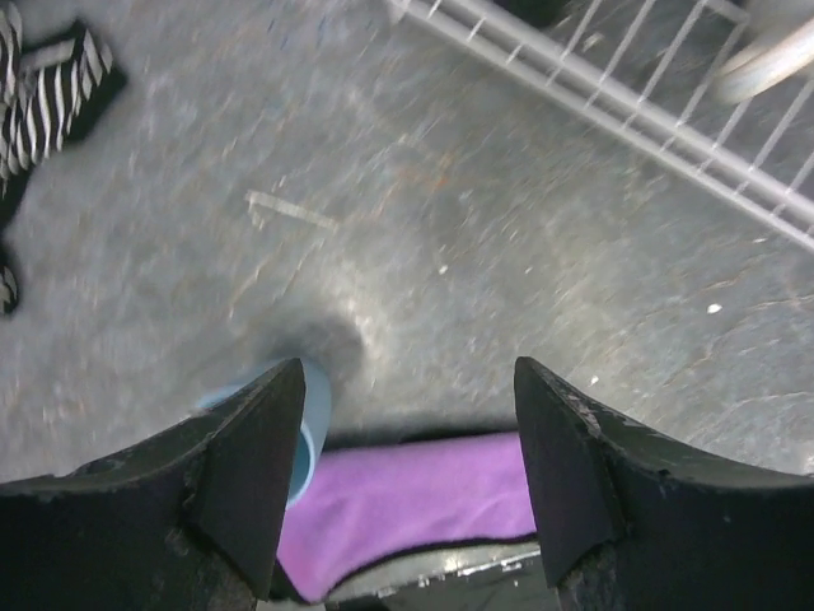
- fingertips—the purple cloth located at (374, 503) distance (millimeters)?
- The Euclidean distance from the gripper fingertips to the purple cloth is 249 millimetres.
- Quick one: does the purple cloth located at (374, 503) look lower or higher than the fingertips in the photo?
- In the photo, the purple cloth located at (374, 503) appears lower than the fingertips.
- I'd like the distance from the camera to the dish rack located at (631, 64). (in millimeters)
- The depth of the dish rack is 324 millimetres.
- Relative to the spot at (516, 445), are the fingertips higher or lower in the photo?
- In the photo, the fingertips appear higher than the spot at (516, 445).
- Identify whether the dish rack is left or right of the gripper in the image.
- The dish rack is positioned to the gripper's right.
